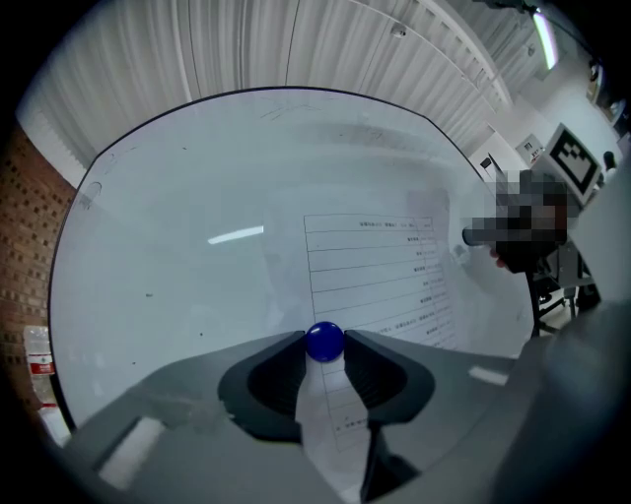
1. Please give distance of the surface at column 317, row 336 from the surface at column 332, row 173. No need to be exact. Write numbers in words.
seventeen centimetres
2. Measure how much further back the surface at column 410, row 316 is relative to the surface at column 317, row 336. No need to be exact. Write numbers in words.
three centimetres
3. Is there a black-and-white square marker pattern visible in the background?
Yes, on the right
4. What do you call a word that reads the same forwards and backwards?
A palindrome
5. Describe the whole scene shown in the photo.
A wide fisheye view looks over a glossy white board with a printed or drawn table of text lines on it. Dark gripper fingers at the bottom meet around a round blue object, and another dark device is partly pixelated on the right. Pale pleated curtains hang beyond the board, and a brown patterned surface is at the left.
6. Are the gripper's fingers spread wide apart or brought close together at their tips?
The fingertips are brought close together, with a round blue object between them.
7. The point located at column 322, row 341 to the surface at column 300, row 165, how far? No need to be exact. Write numbers in words.
eighteen centimetres
